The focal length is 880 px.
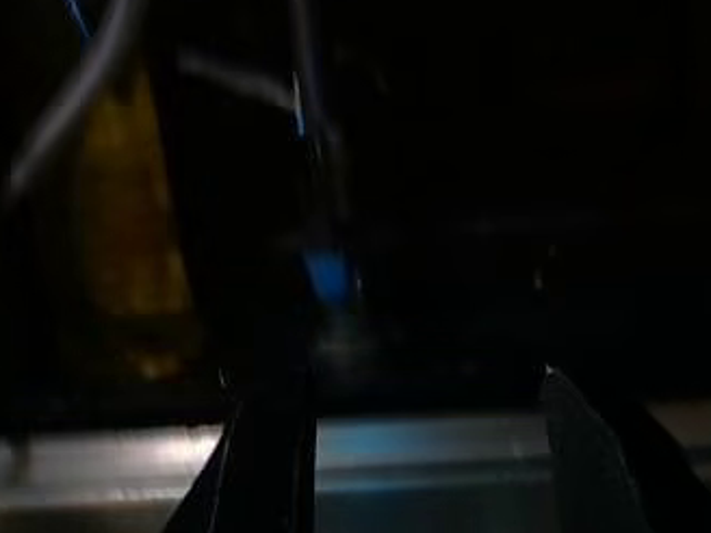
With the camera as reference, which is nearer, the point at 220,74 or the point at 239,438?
the point at 239,438

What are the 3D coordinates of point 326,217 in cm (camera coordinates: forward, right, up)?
(39.5, -1.3, 2.2)

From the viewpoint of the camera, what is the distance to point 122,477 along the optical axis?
40.6 centimetres

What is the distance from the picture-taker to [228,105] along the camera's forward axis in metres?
0.424

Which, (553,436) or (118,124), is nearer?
(553,436)

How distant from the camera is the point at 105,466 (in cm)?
41.1

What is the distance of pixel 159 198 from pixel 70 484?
0.472ft

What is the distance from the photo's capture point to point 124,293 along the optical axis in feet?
1.516

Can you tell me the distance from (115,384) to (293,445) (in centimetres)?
38.2

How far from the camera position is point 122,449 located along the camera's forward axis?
414 millimetres

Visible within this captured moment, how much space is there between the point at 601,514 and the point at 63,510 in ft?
1.205

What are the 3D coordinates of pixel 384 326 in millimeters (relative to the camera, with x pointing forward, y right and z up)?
(426, 14, -29)

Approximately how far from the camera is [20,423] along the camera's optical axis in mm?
429

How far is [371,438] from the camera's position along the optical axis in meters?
0.391

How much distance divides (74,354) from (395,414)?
18.5 cm

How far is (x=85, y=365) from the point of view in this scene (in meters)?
0.462

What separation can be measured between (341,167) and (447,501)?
15.7 centimetres

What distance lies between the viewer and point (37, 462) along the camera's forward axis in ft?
1.381

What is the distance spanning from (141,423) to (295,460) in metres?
0.351

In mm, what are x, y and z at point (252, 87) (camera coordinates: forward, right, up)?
(417, -49, 85)

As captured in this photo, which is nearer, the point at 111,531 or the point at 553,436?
the point at 553,436
